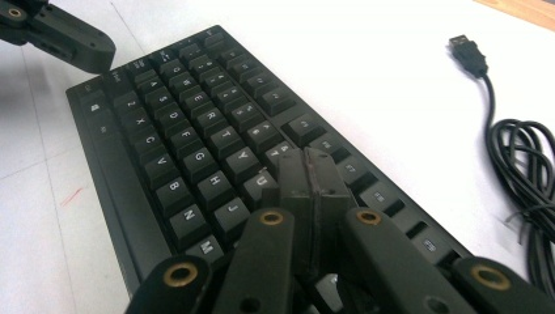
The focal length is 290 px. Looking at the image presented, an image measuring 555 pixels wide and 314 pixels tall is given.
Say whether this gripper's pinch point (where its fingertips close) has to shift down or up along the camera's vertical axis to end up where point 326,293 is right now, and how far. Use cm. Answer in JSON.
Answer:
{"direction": "down", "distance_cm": 4.7}

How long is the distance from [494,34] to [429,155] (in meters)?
0.16

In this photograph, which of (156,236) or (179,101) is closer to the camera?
(156,236)

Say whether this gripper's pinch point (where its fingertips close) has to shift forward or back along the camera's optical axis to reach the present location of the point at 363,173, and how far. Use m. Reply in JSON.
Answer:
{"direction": "forward", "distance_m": 0.028}

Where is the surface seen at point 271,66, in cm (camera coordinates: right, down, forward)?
(-0.4, -7.3, 22.9)

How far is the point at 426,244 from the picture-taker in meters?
0.12

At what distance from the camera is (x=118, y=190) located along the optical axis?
14.8cm

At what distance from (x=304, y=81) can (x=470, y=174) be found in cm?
12.5

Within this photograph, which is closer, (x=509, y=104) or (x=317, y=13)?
(x=509, y=104)

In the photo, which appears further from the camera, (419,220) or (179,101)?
(179,101)

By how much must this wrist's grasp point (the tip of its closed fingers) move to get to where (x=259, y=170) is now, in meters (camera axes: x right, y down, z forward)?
(-0.018, 0.001, 0.035)

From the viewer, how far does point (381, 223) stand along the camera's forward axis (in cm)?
6.9

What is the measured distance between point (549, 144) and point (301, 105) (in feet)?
0.51

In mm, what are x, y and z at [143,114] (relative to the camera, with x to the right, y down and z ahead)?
(-83, -26, 177)

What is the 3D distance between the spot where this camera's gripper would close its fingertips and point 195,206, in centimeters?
5.7

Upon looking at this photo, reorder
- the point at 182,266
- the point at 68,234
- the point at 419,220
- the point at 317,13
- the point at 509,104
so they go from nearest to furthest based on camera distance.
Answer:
the point at 182,266 → the point at 419,220 → the point at 68,234 → the point at 509,104 → the point at 317,13

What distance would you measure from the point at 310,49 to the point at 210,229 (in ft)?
0.58

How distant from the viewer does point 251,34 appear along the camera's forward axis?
0.26m

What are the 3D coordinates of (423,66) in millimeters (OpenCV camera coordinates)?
(115, -71, 223)

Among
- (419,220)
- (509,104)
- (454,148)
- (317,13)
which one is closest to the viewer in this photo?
(419,220)

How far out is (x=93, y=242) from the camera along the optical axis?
14.9cm

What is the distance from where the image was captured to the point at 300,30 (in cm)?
25.8

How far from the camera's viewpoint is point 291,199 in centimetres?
7.8

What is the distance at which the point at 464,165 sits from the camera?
0.549ft

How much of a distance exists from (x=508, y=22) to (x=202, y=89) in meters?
0.28

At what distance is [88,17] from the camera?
0.29 m

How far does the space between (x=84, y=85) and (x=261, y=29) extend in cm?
15.2
